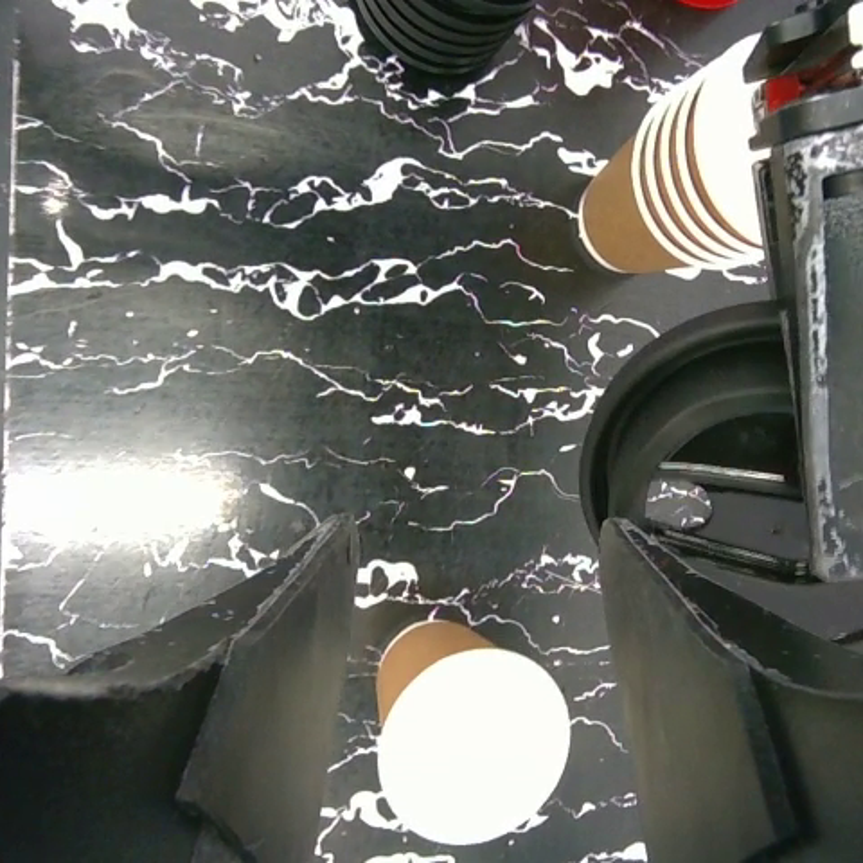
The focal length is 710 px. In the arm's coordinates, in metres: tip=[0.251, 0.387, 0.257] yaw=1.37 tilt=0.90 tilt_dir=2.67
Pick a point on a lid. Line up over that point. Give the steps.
Lid: at (750, 497)
Where the gripper would land: (336, 471)
Offset right in the picture ≈ 0.056 m
Offset up in the picture ≈ 0.007 m, ignoring height (the point only appears below the landing spot because of the viewpoint)
Picture right, in the arm's axes = (cos(yaw), sin(yaw)) = (cos(1.37), sin(1.37)) = (0.199, 0.980)
Picture up, in the arm's axes = (-sin(yaw), cos(yaw)) = (-0.980, 0.199)
Move = offset right · picture right + offset up · picture up = 0.056 · (0.199, 0.980) + 0.007 · (-0.980, 0.199) = (0.004, 0.056) m
Target = tip + move = (0.251, 0.387) + (0.004, 0.056) = (0.255, 0.443) m
Length of the move = √(0.004² + 0.056²) = 0.056 m
Already lined up (within 0.02 m)? 0.056 ≥ 0.02, so no
